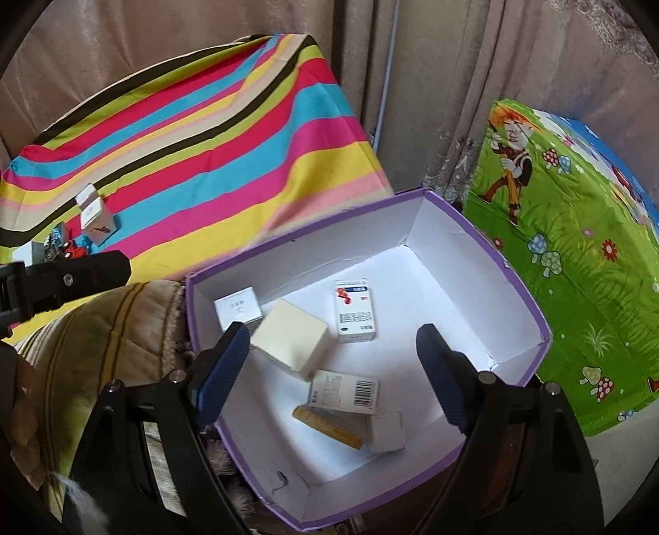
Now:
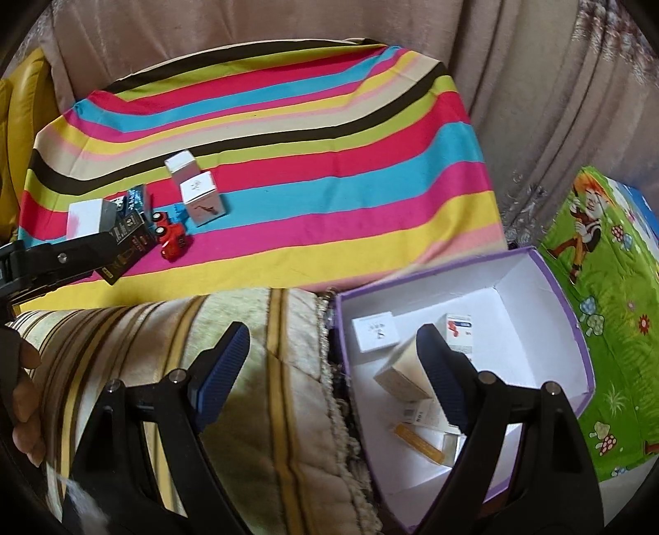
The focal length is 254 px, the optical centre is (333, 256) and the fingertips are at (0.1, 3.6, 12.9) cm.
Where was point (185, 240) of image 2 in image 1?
[86, 259]
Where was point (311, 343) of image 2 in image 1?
[156, 324]
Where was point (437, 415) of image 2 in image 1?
[336, 393]
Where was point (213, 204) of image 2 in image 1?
[105, 224]
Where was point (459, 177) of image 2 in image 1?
[308, 135]
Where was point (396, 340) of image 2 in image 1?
[258, 315]
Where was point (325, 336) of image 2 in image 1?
[175, 317]
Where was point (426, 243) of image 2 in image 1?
[274, 210]
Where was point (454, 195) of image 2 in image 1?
[301, 154]
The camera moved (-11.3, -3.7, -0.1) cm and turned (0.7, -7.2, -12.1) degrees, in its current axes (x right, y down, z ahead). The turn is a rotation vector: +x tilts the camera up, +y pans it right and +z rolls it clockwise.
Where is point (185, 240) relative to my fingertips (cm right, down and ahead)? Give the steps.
In image 1: (86, 259)
Lens distortion: too large to triangulate
Depth ≈ 24.3 cm
Right of the camera ≈ -16.2 cm
Down from the camera ≈ -1.8 cm
From the fingertips = (right, down, depth) - fingertips = (-16.2, -1.8, 24.3) - (0.1, 3.6, 12.9) = (-16.3, -5.4, 11.4) cm
Would closing now pinch that exact spot? no
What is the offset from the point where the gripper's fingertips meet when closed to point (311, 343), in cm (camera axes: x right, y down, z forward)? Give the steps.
In image 1: (156, 324)
Lens distortion: too large to triangulate
Depth ≈ 17.6 cm
Right of the camera ≈ -1.6 cm
Down from the camera ≈ 6.3 cm
From the fingertips = (right, down, depth) - fingertips = (-1.6, 6.3, 17.6) - (0.1, 3.6, 12.9) = (-1.7, 2.7, 4.7) cm
Would closing now pinch that exact spot? no
